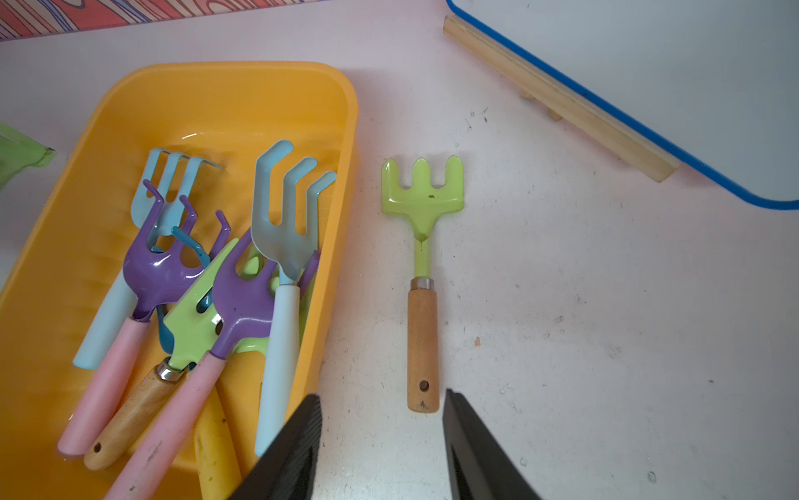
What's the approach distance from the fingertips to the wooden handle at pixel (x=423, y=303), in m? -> 0.108 metres
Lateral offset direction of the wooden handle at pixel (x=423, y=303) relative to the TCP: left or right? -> Right
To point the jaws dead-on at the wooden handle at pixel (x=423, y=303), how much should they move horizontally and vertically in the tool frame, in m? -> 0.026 metres right / 0.039 metres down
